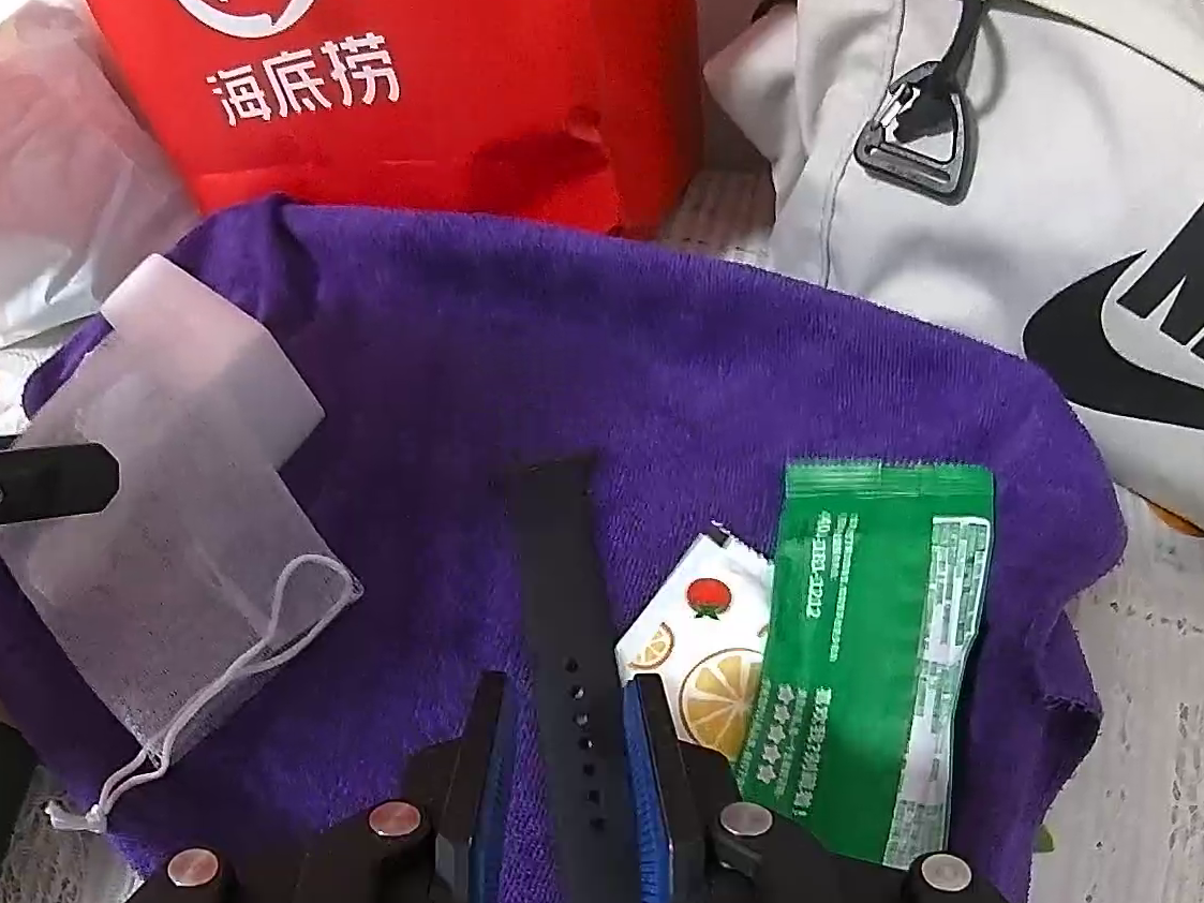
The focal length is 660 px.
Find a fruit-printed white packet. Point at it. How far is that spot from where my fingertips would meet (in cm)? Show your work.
Where the fingertips would meet: pixel (575, 707), depth ≈ 12.9 cm
Fruit-printed white packet: pixel (701, 630), depth ≈ 15.3 cm
Ahead = object depth - fingertip depth = 15.3 - 12.9 = 2.4 cm
Right of the fingertips ≈ 3.0 cm
Down from the fingertips ≈ -1.2 cm
Distance = sqrt(ahead^2 + right^2 + down^2) = sqrt(2.4^2 + 3.0^2 + (-1.2)^2) = 4.0 cm
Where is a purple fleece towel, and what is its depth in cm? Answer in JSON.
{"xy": [457, 349], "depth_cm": 21.6}
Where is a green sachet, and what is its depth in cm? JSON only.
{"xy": [879, 552], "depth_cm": 14.1}
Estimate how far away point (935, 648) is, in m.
0.124
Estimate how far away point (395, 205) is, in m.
0.221
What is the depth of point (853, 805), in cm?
11.7
